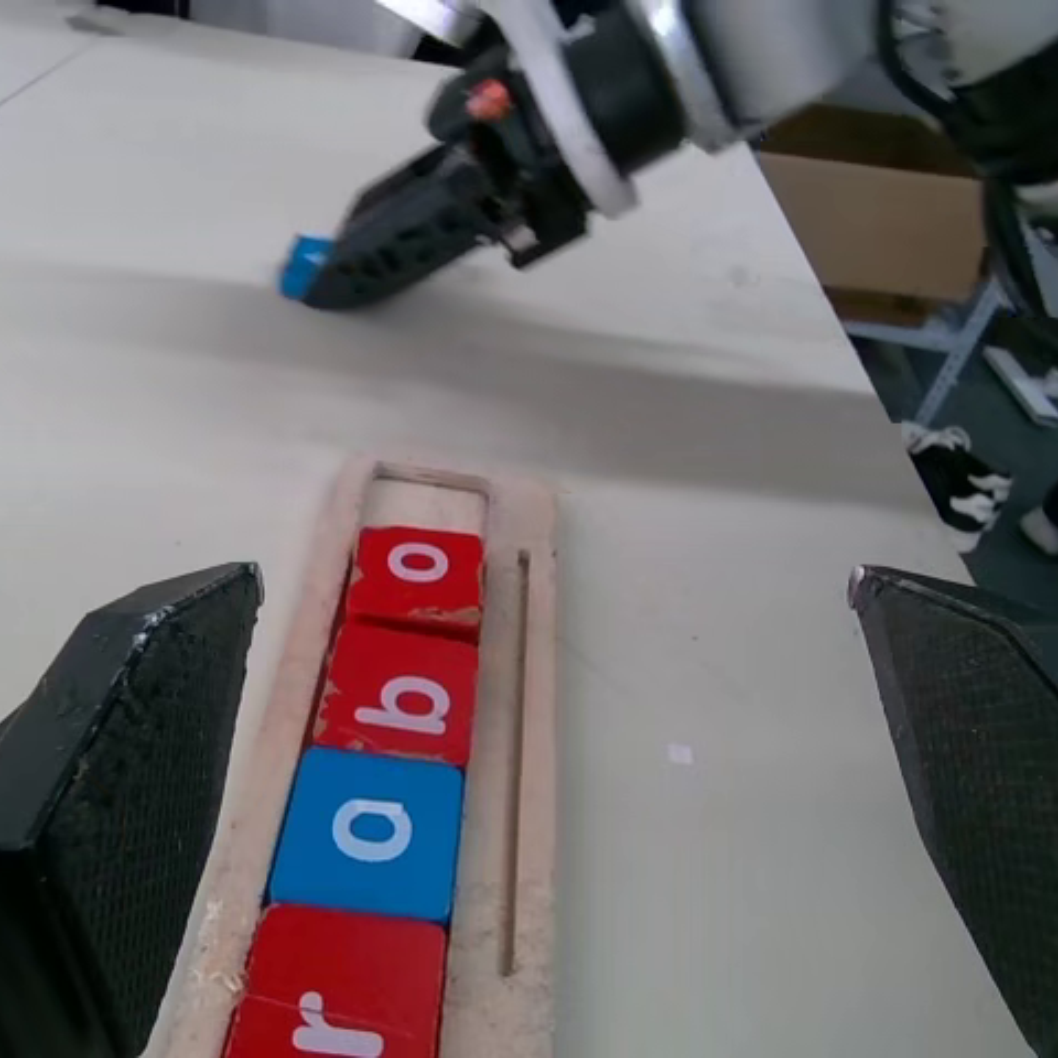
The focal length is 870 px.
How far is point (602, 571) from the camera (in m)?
0.23
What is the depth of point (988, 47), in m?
0.24
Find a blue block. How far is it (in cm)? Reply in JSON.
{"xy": [369, 843], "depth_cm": 16.2}
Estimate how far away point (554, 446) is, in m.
0.27
